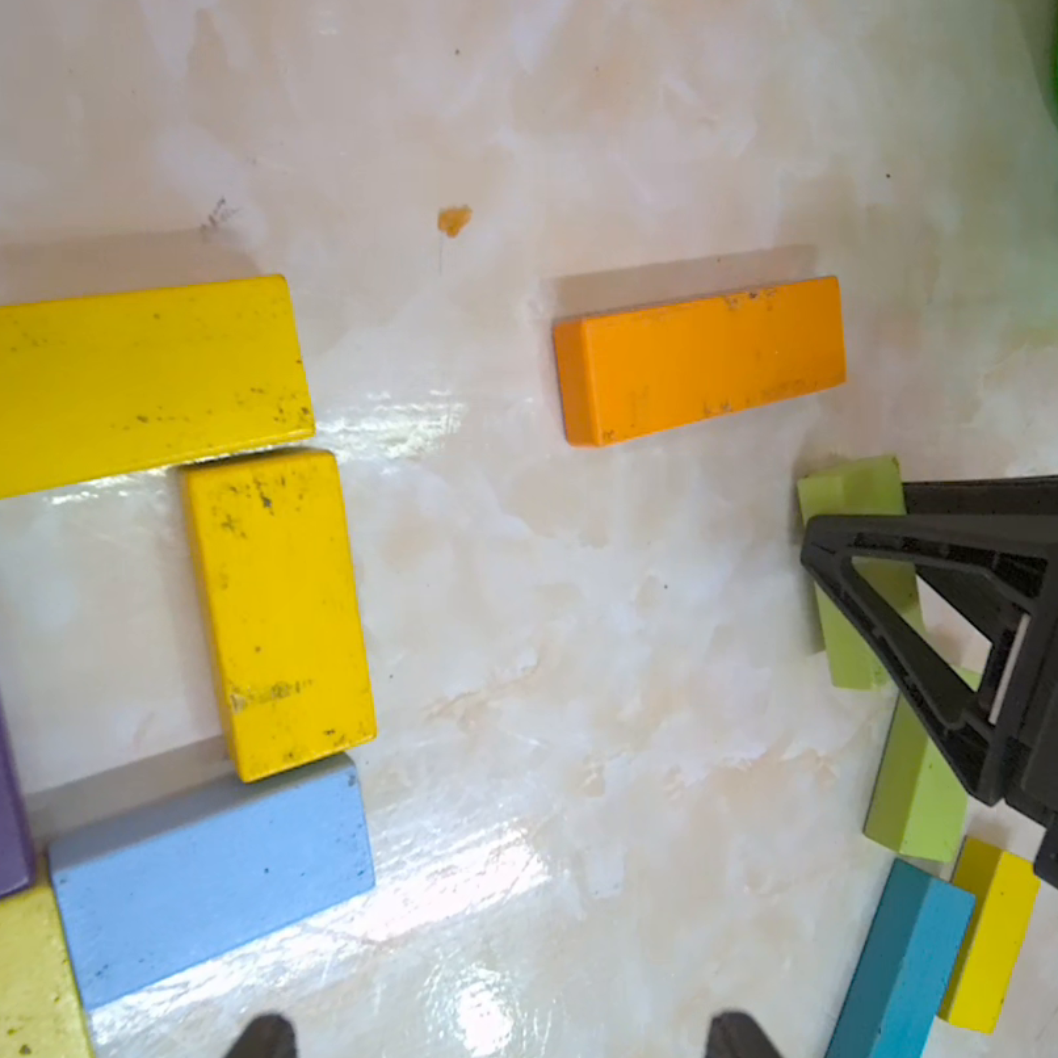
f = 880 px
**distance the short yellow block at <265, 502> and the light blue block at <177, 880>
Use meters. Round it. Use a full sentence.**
The distance from the short yellow block at <265, 502> to the light blue block at <177, 880> is 0.07 meters.

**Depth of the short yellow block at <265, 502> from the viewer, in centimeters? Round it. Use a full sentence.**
From the viewpoint of this photo, the short yellow block at <265, 502> is 17 centimeters away.

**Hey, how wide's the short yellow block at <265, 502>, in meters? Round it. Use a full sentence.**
For the short yellow block at <265, 502>, the width is 0.03 meters.

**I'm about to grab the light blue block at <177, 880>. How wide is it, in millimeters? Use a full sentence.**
A grasp on the light blue block at <177, 880> requires a jaw opening of about 31 millimeters.

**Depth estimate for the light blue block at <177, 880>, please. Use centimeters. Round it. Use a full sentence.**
In this image, the depth of the light blue block at <177, 880> is roughly 17 centimeters.

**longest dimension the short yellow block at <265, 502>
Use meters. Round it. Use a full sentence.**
In real life, the short yellow block at <265, 502> is about 0.06 meters long.

